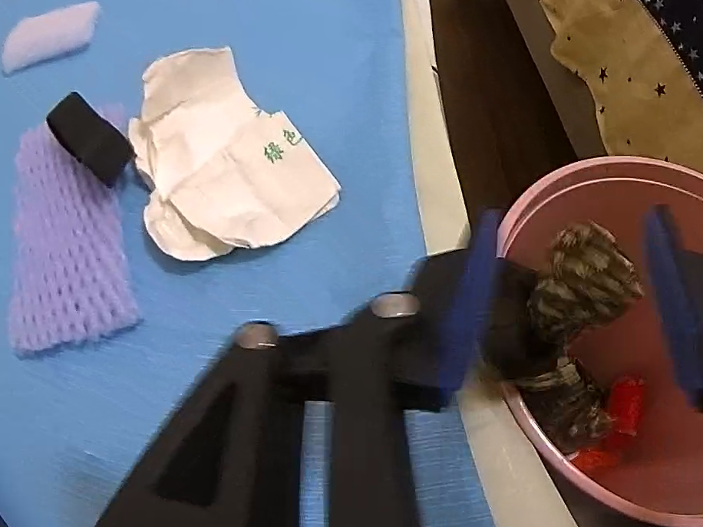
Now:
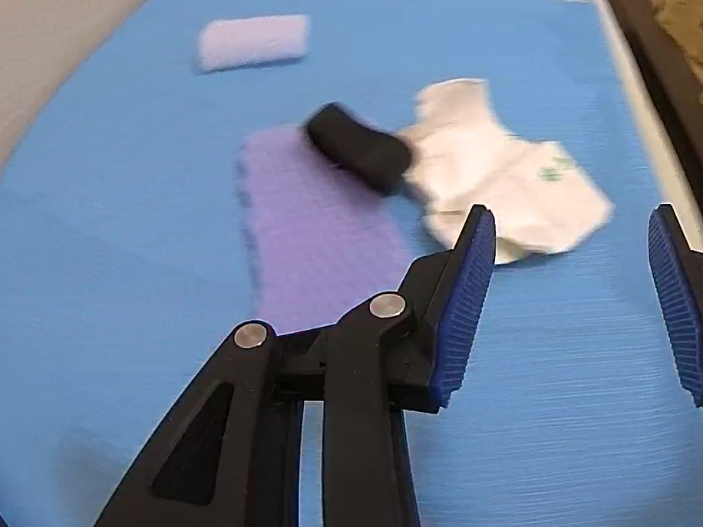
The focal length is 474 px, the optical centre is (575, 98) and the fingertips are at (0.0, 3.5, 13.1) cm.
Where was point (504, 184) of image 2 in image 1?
[222, 166]
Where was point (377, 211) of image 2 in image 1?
[104, 204]
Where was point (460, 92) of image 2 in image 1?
[196, 64]
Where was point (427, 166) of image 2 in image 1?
[157, 150]
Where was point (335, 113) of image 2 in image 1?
[75, 102]
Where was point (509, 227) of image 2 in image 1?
[218, 217]
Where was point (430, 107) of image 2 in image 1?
[154, 84]
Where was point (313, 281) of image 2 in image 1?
[50, 282]
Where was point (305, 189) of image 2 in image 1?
[54, 186]
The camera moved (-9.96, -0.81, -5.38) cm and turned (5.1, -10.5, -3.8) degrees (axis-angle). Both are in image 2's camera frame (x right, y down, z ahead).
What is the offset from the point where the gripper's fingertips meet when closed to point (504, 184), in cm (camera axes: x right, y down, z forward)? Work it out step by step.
Match in image 1: (222, 166)
Lens distortion: too large to triangulate
Estimated depth ≈ 25.9 cm
Right of the camera = (x - centre x) * depth / focal length = (504 - 575) * 25.9 / 474 = -3.9 cm
Down from the camera = (y - centre y) * depth / focal length = (184 - 98) * 25.9 / 474 = 4.7 cm
Offset = (right, down, depth) - fingertips = (-3.9, 4.7, 25.9) - (0.0, 3.5, 13.1) = (-3.9, 1.2, 12.8) cm
If I closed now, would that point be between the fingertips? no
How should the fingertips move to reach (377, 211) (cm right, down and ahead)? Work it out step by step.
Match in image 1: (104, 204)
Lens distortion: too large to triangulate
Estimated depth ≈ 22.6 cm
Right of the camera ≈ -10.3 cm
Down from the camera ≈ 5.9 cm
Offset = (right, down, depth) - fingertips = (-10.3, 5.9, 22.6) - (0.0, 3.5, 13.1) = (-10.3, 2.4, 9.5) cm
If I closed now, would that point be between the fingertips? no
